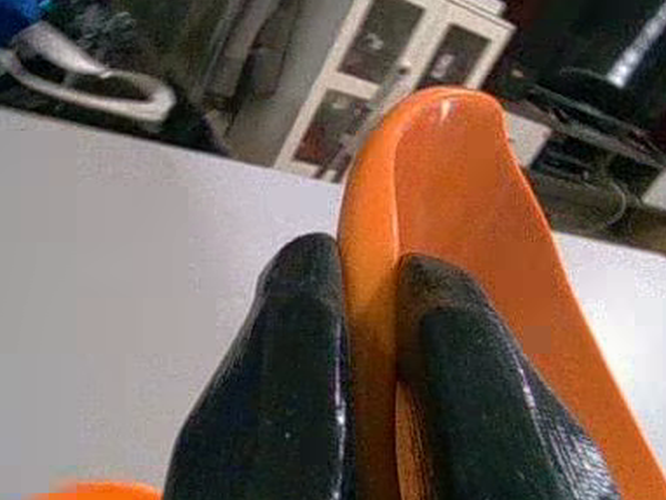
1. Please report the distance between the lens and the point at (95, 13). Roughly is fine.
approximately 815 mm
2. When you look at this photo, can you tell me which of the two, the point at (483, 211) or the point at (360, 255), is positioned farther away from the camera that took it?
the point at (483, 211)
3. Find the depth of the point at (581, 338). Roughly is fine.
approximately 189 mm
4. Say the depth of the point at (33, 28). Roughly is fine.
approximately 619 mm
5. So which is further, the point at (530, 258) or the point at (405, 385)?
the point at (530, 258)
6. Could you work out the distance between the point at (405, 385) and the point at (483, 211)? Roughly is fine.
approximately 100 mm
